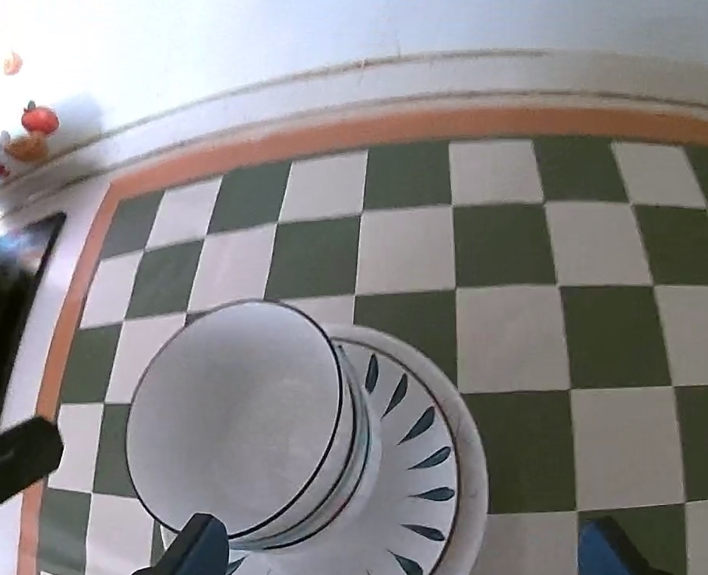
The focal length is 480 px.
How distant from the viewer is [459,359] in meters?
0.312

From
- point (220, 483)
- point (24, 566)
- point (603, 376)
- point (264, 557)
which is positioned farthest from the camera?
point (24, 566)

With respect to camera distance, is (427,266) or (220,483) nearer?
(220,483)

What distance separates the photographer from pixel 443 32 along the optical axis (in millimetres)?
408

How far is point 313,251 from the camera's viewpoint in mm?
391

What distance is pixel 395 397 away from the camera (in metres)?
0.273

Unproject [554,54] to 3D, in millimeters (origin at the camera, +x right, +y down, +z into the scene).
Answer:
(182, -237, 404)

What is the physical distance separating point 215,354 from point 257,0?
343mm

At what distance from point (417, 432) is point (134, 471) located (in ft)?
0.502

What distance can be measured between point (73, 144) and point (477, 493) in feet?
2.026

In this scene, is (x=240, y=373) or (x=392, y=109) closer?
(x=240, y=373)

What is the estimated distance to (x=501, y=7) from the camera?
1.227ft

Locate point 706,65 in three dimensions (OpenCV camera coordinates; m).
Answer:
(0.339, -0.253, 0.359)

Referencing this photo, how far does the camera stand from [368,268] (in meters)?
0.369

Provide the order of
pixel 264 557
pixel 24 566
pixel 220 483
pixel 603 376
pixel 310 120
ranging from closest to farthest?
pixel 220 483 < pixel 264 557 < pixel 603 376 < pixel 24 566 < pixel 310 120

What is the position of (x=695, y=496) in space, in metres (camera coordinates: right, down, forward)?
(0.211, 0.121, 0.223)

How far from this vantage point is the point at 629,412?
10.36 inches

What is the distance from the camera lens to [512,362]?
302 millimetres

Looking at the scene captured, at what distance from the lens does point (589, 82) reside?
1.361ft

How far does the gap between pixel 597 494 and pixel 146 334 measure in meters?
0.374

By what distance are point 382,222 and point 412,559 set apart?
257 mm

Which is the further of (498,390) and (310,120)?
(310,120)

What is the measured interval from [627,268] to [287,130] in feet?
1.153
